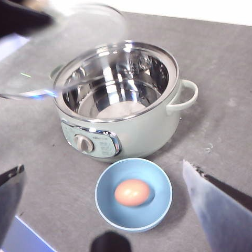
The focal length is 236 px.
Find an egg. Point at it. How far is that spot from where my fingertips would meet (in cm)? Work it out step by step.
Where the fingertips would meet: pixel (106, 170), depth ≈ 13.4 cm
Egg: pixel (133, 193), depth ≈ 38.3 cm
Forward = object depth - fingertip depth = 38.3 - 13.4 = 24.9 cm
Right of the fingertips ≈ 4.2 cm
Down from the fingertips ≈ 8.3 cm
Distance = sqrt(forward^2 + right^2 + down^2) = sqrt(24.9^2 + 4.2^2 + 8.3^2) = 26.6 cm
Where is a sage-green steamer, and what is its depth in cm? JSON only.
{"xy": [145, 136], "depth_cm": 39.8}
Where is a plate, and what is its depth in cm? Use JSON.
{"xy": [103, 201], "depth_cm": 38.7}
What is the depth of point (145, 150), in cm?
42.3
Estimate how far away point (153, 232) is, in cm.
37.4
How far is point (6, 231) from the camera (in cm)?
9.9
